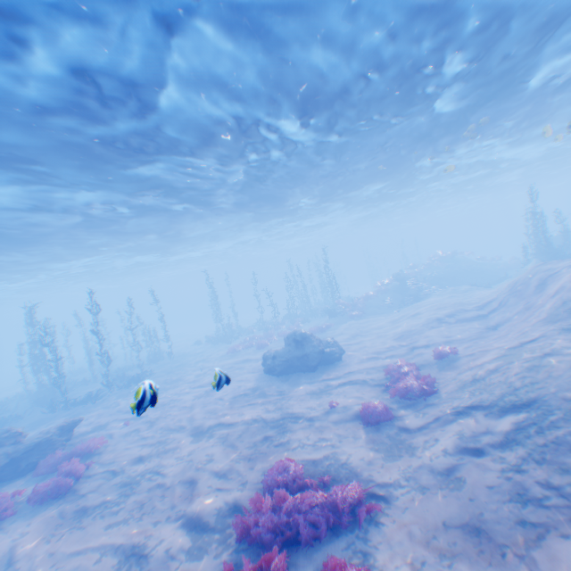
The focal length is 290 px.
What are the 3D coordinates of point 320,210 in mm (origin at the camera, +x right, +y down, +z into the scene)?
(4220, -9028, 34188)

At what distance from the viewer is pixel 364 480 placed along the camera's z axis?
24.1ft

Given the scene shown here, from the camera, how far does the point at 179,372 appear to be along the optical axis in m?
23.4

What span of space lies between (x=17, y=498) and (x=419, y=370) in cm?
1632

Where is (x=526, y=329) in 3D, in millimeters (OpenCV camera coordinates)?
(9754, 1785, 11539)

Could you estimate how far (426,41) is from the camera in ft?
33.6

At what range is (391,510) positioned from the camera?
630 cm

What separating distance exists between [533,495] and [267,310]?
57337mm

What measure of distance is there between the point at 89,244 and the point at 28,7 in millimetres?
23576

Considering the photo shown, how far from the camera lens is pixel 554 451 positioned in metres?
5.82

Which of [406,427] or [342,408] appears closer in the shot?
[406,427]

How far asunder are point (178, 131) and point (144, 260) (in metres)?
32.8

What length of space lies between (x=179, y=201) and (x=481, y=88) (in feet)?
62.2

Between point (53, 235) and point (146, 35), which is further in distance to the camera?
point (53, 235)

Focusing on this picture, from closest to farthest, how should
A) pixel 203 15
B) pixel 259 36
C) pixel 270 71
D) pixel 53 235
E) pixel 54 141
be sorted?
pixel 203 15, pixel 259 36, pixel 270 71, pixel 54 141, pixel 53 235

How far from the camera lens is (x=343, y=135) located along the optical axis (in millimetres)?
16078

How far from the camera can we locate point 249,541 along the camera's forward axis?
6223mm

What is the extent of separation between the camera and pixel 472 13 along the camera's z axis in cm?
945

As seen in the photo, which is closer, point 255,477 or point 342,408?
point 255,477

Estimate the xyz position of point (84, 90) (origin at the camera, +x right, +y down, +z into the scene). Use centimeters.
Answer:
(-635, -615, 901)

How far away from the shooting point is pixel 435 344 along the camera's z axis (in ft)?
49.6

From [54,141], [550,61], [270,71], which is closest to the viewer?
[270,71]

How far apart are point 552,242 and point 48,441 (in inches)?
1835
